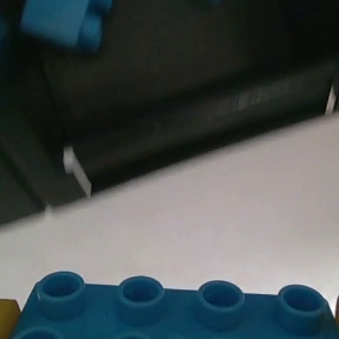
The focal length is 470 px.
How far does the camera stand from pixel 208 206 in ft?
0.65

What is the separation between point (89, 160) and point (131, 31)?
0.07 meters

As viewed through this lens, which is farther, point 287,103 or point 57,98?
point 57,98

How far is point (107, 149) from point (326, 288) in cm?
12.3

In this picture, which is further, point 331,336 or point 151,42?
point 151,42

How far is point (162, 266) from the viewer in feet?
0.65

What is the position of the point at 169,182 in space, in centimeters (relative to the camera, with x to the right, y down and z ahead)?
(0.0, 0.5, 19.4)

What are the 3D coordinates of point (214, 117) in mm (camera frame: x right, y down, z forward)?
(15, -17, 152)

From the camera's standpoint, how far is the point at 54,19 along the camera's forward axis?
14.7 cm

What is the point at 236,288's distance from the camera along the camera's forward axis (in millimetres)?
92

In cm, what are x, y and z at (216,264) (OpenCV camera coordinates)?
(2.0, 4.0, 20.0)

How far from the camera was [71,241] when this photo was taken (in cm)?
19.3

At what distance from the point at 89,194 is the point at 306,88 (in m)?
0.08

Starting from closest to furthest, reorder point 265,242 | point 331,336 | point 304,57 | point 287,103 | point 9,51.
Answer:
point 331,336
point 9,51
point 287,103
point 304,57
point 265,242

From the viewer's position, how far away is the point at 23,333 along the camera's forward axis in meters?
0.08

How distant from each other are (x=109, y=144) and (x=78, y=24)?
1.60 inches

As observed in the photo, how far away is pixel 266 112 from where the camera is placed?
0.519 ft

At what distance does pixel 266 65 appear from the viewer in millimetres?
190

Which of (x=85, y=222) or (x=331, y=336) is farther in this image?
(x=85, y=222)

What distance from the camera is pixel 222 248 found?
0.656 ft

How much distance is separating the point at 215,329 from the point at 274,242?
0.400 ft

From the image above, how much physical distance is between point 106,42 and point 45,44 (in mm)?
24

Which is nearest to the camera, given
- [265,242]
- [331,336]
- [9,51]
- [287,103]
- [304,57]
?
[331,336]
